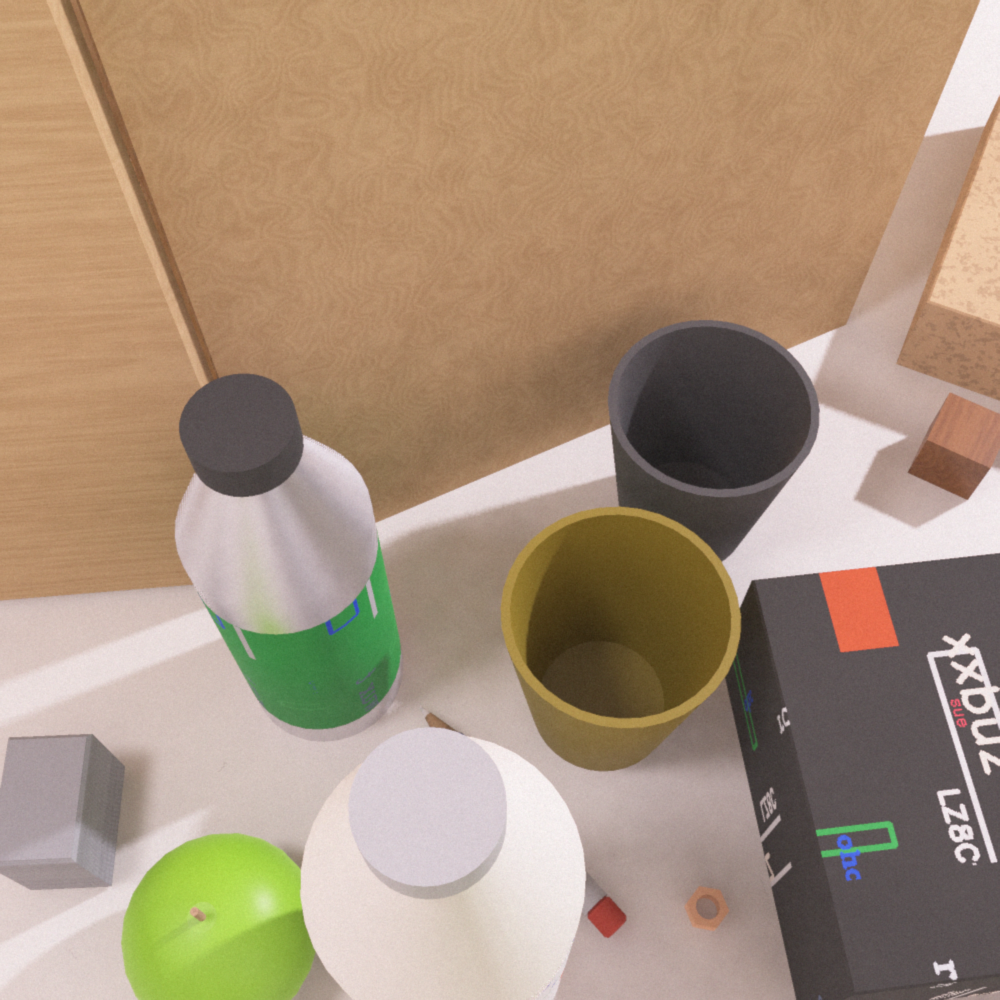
The picture puts the spot at pixel (80,613) at a depth of 47.1cm.
Measured from the camera, the spot at pixel (525,877) is 25.2cm away.
Between the bottle at (287,561) and the block at (59,812), the lens is nearest to the bottle.
The camera is separated from the nut at (715,899) by 41.2cm.
The spot at pixel (761,802) is at a depth of 42.0cm.
